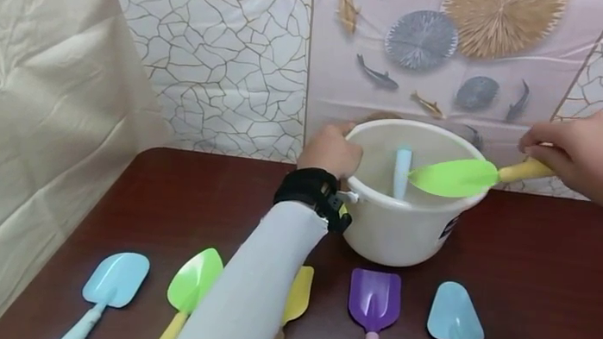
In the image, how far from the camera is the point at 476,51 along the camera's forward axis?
1.858ft

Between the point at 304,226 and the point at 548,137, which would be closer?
the point at 548,137

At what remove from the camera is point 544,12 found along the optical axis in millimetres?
512

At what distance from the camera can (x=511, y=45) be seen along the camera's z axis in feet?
1.817

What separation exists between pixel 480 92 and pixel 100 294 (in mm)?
625

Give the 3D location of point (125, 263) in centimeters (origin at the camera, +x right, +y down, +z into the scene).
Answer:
(-24.5, 14.4, 60.2)

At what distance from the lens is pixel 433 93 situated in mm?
631

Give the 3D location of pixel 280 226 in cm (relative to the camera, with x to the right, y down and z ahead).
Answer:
(-2.1, 6.4, 43.1)

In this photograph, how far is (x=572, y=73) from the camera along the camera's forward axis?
0.564 meters

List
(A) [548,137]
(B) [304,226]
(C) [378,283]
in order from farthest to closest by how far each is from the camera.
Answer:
(C) [378,283] → (B) [304,226] → (A) [548,137]

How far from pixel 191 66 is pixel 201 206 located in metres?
0.262

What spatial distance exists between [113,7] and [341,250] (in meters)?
0.523

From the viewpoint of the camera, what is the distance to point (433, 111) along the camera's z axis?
659 mm

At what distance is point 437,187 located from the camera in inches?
18.30

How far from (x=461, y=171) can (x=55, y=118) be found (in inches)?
20.62

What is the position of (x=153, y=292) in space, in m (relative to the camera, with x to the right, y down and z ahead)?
(-0.202, 0.186, 0.591)

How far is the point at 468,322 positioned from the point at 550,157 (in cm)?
31.6

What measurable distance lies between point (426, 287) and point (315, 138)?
11.28 inches

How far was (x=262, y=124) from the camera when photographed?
0.771 metres

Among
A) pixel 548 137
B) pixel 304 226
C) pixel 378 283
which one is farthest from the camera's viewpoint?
pixel 378 283

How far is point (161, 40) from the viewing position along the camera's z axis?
631 millimetres
